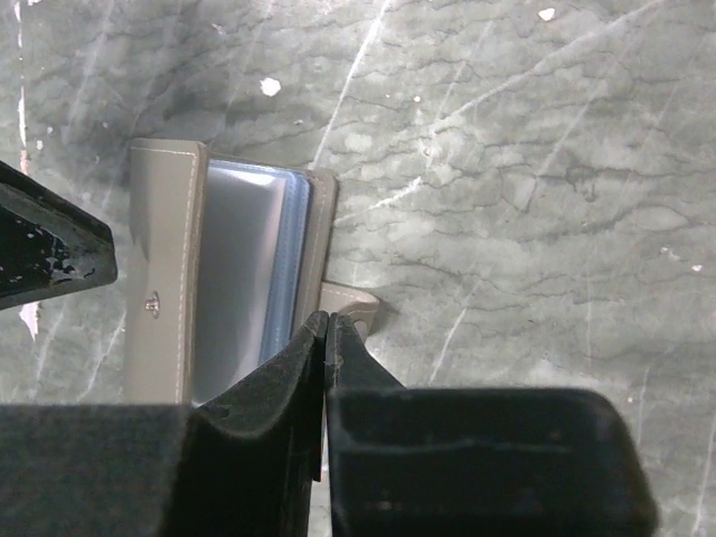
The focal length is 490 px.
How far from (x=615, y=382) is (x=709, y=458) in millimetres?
41

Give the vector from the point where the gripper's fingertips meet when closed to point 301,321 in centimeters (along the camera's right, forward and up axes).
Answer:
(-1.3, 3.4, -0.2)

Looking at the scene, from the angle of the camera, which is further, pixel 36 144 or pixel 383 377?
pixel 36 144

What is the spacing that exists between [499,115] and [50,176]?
190 mm

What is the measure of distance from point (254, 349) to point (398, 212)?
0.247 feet

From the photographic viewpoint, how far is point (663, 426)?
0.171 metres

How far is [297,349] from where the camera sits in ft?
0.375

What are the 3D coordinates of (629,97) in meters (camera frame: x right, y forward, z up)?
(0.087, 0.155, 0.054)

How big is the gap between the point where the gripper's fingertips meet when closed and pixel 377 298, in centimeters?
4.1

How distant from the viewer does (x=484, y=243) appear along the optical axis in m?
0.174

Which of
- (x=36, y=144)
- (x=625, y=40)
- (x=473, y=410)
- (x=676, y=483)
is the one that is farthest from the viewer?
(x=36, y=144)

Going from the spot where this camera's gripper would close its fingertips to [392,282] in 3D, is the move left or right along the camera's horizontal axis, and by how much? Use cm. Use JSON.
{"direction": "right", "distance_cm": 2.1}

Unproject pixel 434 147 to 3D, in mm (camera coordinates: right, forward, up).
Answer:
(27, 172, 43)

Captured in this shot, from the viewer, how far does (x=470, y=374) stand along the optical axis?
0.183m

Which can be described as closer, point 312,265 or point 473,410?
point 473,410

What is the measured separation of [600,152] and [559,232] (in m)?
0.029

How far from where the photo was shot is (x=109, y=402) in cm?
22.6

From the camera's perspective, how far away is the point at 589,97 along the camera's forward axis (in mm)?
158

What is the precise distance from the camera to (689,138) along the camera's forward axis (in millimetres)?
153

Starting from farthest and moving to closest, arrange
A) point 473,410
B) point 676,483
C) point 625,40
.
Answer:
1. point 676,483
2. point 625,40
3. point 473,410

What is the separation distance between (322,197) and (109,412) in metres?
0.152

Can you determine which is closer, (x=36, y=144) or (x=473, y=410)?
(x=473, y=410)

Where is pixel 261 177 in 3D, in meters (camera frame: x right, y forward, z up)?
(-0.035, 0.176, 0.033)

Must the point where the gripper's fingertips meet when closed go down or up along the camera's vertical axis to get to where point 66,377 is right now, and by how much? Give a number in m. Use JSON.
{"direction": "down", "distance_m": 0.035}

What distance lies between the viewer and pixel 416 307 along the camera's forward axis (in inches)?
7.23

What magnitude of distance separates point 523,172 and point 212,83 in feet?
0.398

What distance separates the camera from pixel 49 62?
20.1cm
